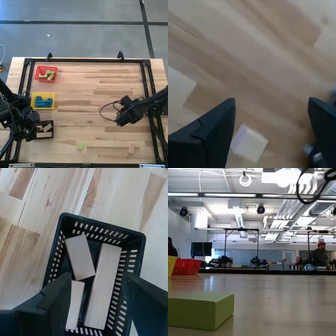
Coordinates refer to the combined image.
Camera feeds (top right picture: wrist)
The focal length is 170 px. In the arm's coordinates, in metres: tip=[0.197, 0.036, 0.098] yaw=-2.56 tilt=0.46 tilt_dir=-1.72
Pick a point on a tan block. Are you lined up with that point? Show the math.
Tan block: pixel (248, 142)
Going straight down, the gripper lands at: (236, 87)
Offset right in the image ≈ 0.016 m
Offset up in the image ≈ -0.079 m
Image right, in the arm's axes = (cos(yaw), sin(yaw)) = (cos(-2.56), sin(-2.56)) = (-0.836, -0.549)
Image up, in the arm's axes = (-sin(yaw), cos(yaw)) = (0.549, -0.836)
Move = offset right × image right + offset up × image up = 0.016 × (-0.836, -0.549) + (-0.079) × (0.549, -0.836) = (-0.057, 0.057) m
Goal = tip + move = (0.197, 0.036) + (-0.057, 0.057) = (0.140, 0.093) m
Distance to move = √((-0.057)² + 0.057²) = 0.081 m
Lined up (within 0.02 m)? 0.081 ≥ 0.02, so no
